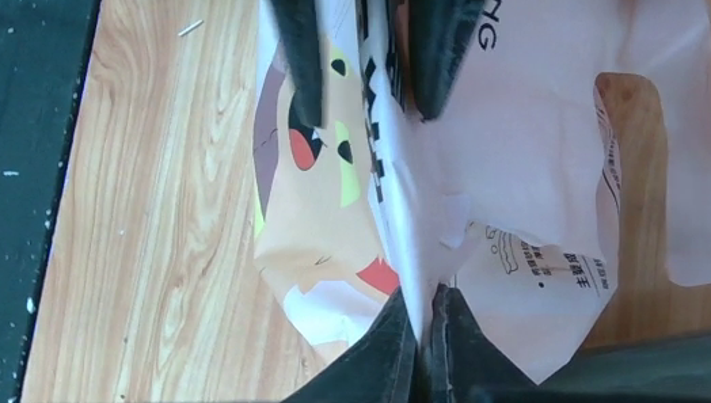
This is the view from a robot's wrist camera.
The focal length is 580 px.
1. depth of the bag near (532, 158)
Reply in plain English.
The distance from the camera to the bag near (532, 158) is 6.4 in.
2. Estimate the real-world distance between pixel (464, 329) and the bag near (532, 158). Reply in plain English.
distance from pixel (464, 329) to the bag near (532, 158) is roughly 2.8 in
3. Is pixel (689, 41) nearer to the camera than pixel (464, 329), or the other way round? Reply in plain English.
Of pixel (464, 329) and pixel (689, 41), the camera is closer to pixel (464, 329).
4. Range to pixel (521, 159)? Reply in plain English.
Seen from the camera, pixel (521, 159) lies at a depth of 6.3 in.
